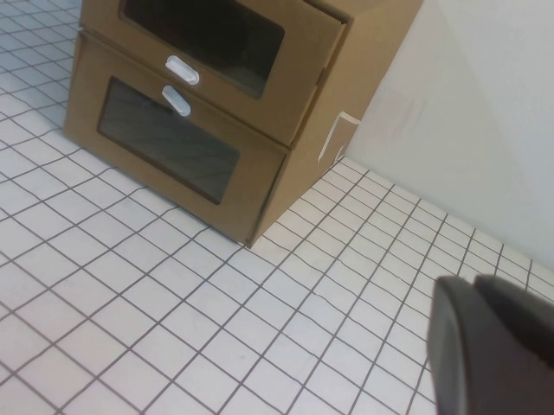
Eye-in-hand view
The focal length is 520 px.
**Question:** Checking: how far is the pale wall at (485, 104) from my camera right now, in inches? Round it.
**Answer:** 30 inches

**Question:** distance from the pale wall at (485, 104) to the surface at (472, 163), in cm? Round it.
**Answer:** 9 centimetres

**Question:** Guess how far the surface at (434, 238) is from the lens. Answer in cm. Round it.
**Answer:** 78 centimetres

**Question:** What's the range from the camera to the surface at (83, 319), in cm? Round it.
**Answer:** 47 centimetres

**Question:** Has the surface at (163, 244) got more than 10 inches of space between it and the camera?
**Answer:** Yep

